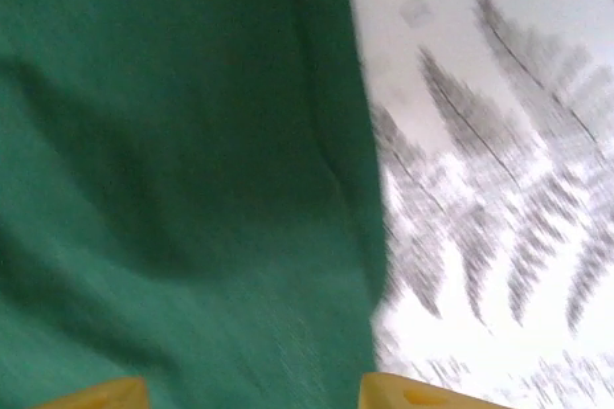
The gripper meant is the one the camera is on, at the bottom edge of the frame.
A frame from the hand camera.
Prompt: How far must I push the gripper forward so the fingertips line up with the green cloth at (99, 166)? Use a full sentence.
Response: Projected onto the approach axis, the distance from the fingertips to the green cloth comes to 2.0 in.

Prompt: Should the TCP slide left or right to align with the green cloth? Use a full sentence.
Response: In the photo, the green cloth is found to the left of the gripper.

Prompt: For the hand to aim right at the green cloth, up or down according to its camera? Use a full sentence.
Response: Seen from the hand camera, aiming at the green cloth calls for a shift up.

